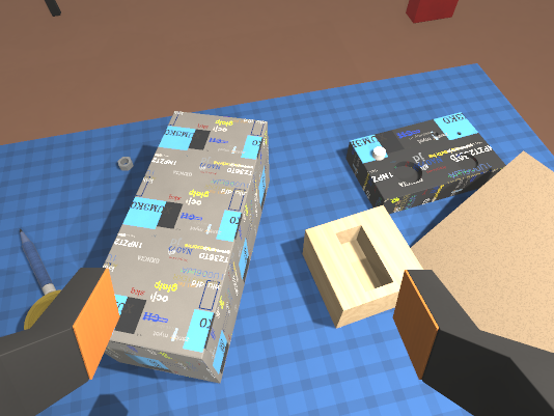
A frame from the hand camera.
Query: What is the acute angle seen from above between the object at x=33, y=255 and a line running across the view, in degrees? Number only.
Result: 52
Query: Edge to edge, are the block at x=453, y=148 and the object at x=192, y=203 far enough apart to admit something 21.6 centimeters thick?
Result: no
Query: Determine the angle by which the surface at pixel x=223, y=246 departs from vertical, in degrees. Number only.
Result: 90
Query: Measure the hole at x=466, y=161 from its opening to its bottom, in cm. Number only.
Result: 0.4
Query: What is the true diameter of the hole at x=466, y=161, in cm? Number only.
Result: 2.5
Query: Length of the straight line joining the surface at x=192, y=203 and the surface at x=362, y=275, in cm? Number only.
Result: 17.8
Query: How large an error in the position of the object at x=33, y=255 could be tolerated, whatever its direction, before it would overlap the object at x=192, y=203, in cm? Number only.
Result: 9.2
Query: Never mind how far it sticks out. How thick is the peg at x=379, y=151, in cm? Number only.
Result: 1.4
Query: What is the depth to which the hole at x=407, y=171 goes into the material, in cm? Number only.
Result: 0.9
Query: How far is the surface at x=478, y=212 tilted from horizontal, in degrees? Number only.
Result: 29
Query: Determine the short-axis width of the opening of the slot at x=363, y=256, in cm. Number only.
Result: 2.8
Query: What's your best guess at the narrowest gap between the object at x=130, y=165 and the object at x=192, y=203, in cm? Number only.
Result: 7.8
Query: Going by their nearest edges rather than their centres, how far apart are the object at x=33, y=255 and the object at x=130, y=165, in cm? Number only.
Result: 13.2
